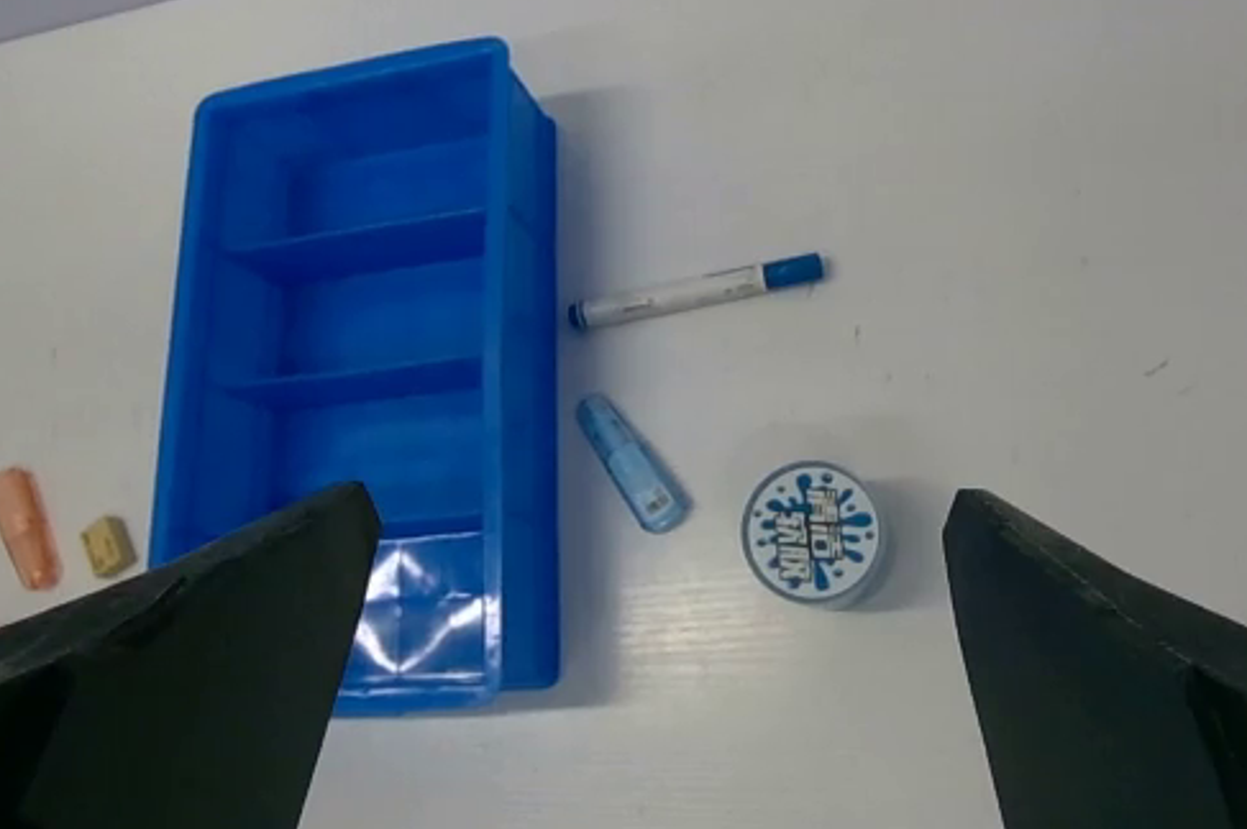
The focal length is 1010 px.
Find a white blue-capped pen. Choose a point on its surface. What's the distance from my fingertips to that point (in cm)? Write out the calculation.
Where the fingertips would meet: pixel (653, 510), depth ≈ 14.9 cm
White blue-capped pen: pixel (754, 280), depth ≈ 55.2 cm
Ahead = object depth - fingertip depth = 55.2 - 14.9 = 40.3 cm
Right of the fingertips ≈ 3.9 cm
Down from the fingertips ≈ -7.5 cm
Distance = √(ahead² + right² + down²) = √(40.3² + 3.9² + (-7.5)²) = 41.2 cm
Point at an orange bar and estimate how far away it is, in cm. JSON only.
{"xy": [14, 492], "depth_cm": 63.6}
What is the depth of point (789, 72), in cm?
58.8
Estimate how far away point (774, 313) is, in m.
0.55
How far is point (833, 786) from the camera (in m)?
0.48
